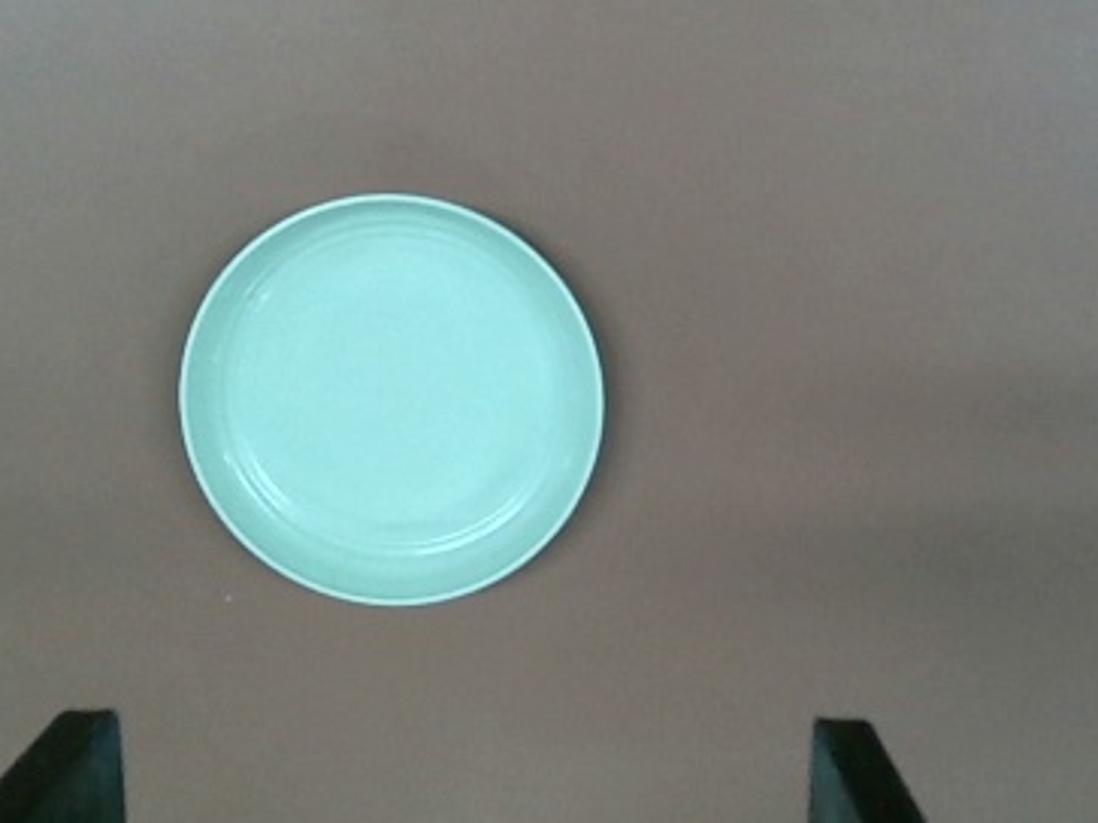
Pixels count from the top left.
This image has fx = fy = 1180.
What's the actual width across the round pale mint-green plate @ (x=388, y=382) in centimeters? Just the number.
Answer:
19.9
